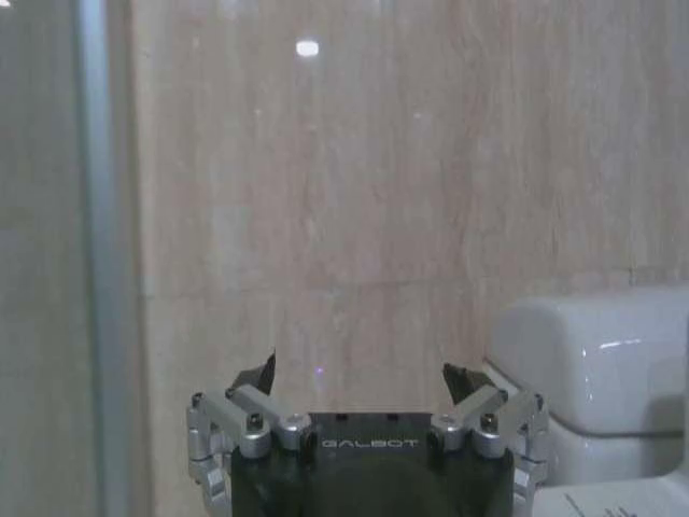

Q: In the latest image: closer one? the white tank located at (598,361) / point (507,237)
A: Between the white tank located at (598,361) and point (507,237), the lens is nearest to the white tank located at (598,361).
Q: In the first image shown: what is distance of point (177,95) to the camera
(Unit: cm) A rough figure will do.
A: The range from the camera to point (177,95) is 38 cm.
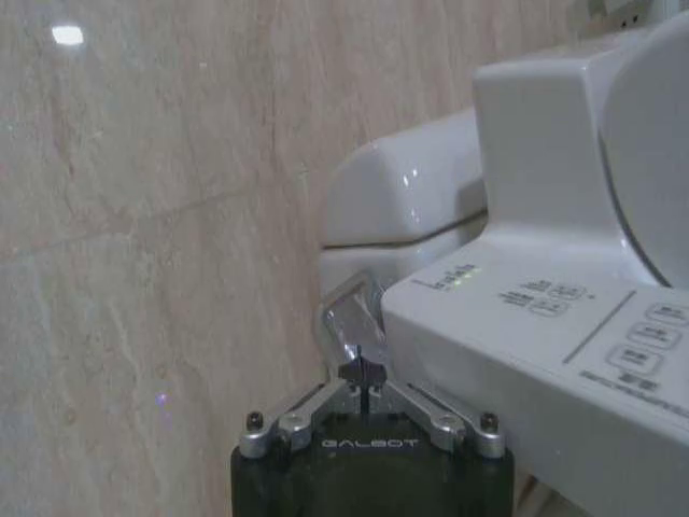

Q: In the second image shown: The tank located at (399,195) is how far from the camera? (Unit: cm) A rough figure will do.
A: The tank located at (399,195) appears at a camera distance of 25 cm.
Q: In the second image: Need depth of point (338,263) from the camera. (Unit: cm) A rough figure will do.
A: Point (338,263) appears at a camera distance of 33 cm.
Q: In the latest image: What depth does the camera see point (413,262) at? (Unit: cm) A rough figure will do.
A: Along the camera's viewing axis, point (413,262) is 25 cm out.
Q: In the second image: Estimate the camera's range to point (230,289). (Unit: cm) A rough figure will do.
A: The camera is separated from point (230,289) by 35 cm.
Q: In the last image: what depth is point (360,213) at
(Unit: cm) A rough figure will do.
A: Looking through the camera, point (360,213) is about 30 cm away.
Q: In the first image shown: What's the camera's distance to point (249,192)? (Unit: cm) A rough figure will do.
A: The distance from the camera to point (249,192) is 39 cm.
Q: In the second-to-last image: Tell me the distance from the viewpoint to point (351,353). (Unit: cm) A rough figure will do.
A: Point (351,353) sits 40 cm from the camera.
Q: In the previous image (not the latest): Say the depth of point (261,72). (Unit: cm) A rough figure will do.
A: Point (261,72) appears at a camera distance of 39 cm.
